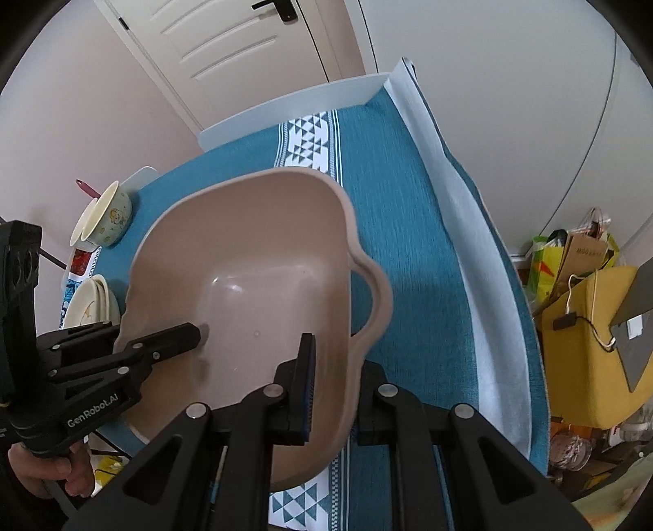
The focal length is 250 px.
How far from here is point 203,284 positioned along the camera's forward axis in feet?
0.579

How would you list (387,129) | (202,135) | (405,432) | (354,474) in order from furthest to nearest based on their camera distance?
1. (202,135)
2. (387,129)
3. (354,474)
4. (405,432)

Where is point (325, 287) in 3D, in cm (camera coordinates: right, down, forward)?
(0.0, 0.8, 14.6)

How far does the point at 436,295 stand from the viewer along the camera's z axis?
0.138 meters

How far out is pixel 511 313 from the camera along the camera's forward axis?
8.9 centimetres

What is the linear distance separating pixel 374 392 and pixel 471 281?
9.2cm

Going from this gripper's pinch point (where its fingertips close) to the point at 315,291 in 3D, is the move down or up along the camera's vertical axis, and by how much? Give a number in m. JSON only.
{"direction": "up", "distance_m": 0.026}

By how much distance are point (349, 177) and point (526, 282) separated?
84.8 centimetres

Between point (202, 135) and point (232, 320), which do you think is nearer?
point (232, 320)

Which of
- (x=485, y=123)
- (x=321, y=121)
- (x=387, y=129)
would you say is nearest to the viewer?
(x=387, y=129)

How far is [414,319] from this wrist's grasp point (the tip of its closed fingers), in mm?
52

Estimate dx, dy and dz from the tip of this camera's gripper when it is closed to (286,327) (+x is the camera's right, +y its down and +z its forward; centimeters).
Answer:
(-2.4, -0.5, 1.8)

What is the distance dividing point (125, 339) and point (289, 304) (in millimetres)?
109

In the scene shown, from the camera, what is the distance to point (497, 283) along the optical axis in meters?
0.098

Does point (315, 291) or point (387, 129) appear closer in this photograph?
point (315, 291)

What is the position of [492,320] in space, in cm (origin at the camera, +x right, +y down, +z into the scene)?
(8.5, 2.3, 10.6)

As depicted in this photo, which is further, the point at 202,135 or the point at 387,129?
the point at 202,135

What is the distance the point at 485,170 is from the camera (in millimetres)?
436

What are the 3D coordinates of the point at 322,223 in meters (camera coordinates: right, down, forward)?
(-0.002, -0.027, 0.134)

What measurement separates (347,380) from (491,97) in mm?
483

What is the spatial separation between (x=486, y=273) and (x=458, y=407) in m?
0.071

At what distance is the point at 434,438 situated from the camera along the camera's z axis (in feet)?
0.204

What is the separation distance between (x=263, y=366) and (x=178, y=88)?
55.69 inches

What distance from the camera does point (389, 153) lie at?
0.640 feet

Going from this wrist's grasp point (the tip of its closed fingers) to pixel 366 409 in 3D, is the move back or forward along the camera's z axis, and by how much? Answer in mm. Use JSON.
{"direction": "back", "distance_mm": 57}

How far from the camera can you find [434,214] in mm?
160

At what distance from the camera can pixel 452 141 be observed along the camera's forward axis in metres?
0.393
